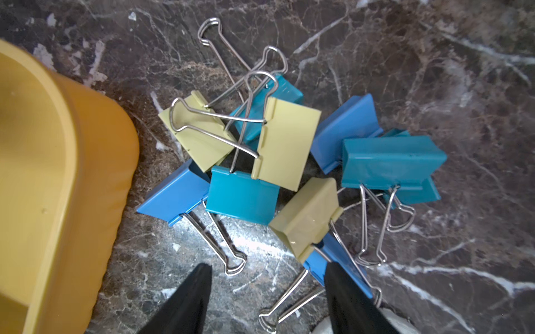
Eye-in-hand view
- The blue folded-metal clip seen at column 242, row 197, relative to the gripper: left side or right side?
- Left.
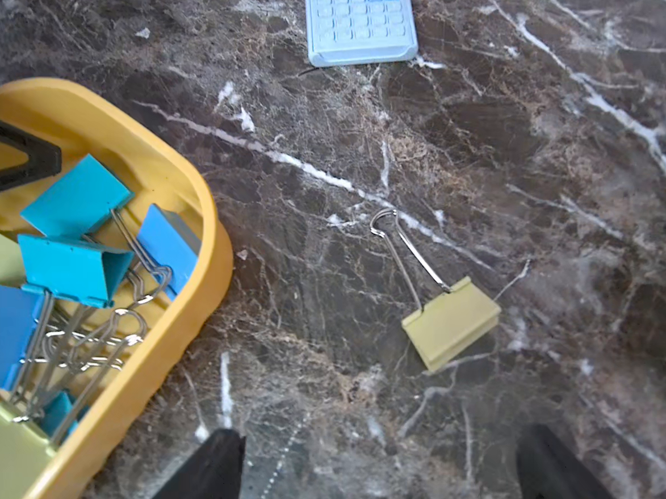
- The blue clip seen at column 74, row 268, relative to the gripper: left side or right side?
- Left.
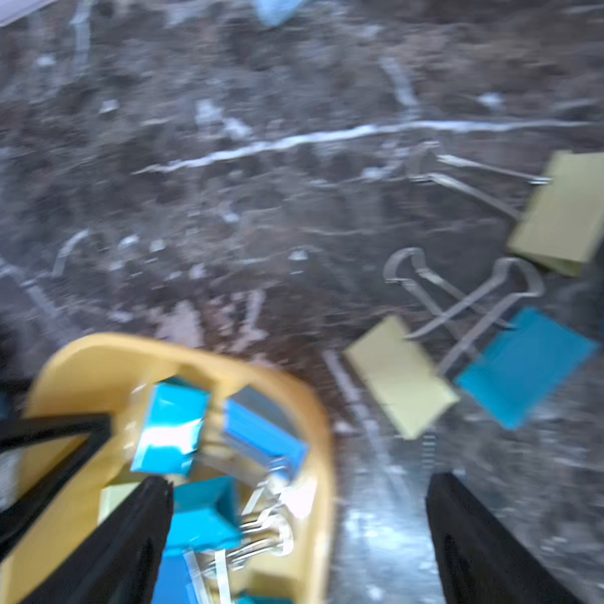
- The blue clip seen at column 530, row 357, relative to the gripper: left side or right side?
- Right.
